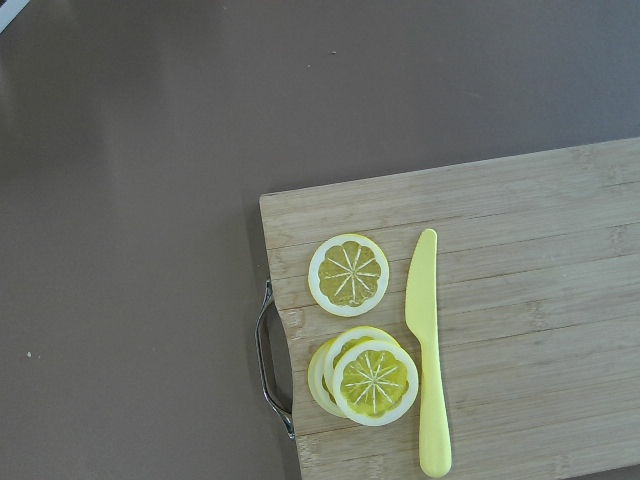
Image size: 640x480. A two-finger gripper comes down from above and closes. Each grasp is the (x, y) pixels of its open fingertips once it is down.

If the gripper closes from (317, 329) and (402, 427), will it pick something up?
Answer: Yes

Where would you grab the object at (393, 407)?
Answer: [[364, 434], [368, 312]]

